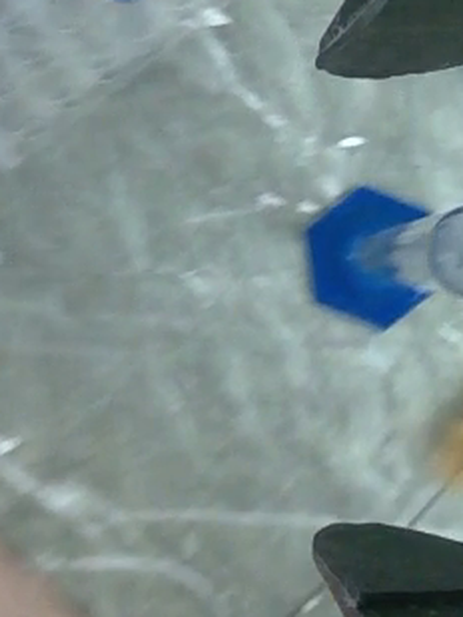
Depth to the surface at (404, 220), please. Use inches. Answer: That's 13.5 in.
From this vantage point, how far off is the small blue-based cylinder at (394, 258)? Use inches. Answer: 13.4 in or so.
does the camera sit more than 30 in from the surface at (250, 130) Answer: no
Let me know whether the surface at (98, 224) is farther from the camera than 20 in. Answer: no
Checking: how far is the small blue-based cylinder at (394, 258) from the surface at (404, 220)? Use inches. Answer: Approximately 0.6 in.
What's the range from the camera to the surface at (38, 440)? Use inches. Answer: 14.1 in or so.
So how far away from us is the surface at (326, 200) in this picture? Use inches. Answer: 13.8 in or so.
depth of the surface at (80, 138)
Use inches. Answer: The depth is 13.8 in.
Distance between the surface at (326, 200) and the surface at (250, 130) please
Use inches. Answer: They're about 1.6 in apart.
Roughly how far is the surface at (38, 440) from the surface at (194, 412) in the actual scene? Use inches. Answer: Close to 2.6 in.
